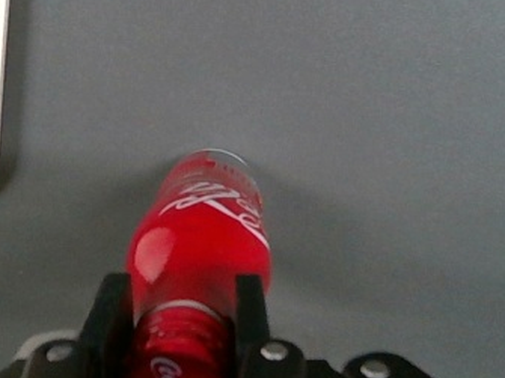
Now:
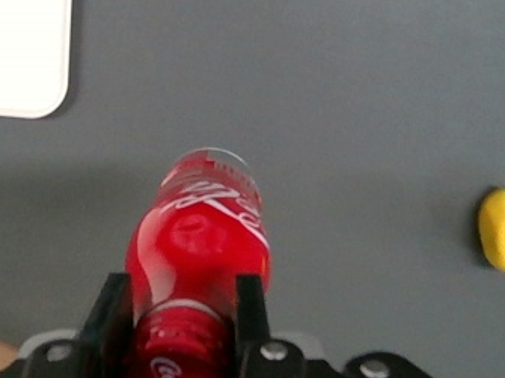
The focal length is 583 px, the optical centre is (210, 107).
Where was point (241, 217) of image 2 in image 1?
moved
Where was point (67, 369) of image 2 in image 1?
on the gripper
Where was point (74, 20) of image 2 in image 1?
[14, 35]
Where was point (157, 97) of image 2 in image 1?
[153, 171]
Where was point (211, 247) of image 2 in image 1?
moved
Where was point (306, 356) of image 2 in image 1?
on the gripper
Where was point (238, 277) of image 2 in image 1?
on the gripper
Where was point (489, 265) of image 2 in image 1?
out of view
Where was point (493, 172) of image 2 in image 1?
out of view
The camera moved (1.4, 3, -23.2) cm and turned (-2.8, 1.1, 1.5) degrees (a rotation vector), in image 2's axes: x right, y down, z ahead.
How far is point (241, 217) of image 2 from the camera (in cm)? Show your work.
Same point in image 1: it moved, so can't triangulate
Estimated depth: about 20.0 cm
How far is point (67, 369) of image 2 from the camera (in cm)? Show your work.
Same point in image 1: it moves with the camera, so can't triangulate
Estimated depth: about 10.5 cm
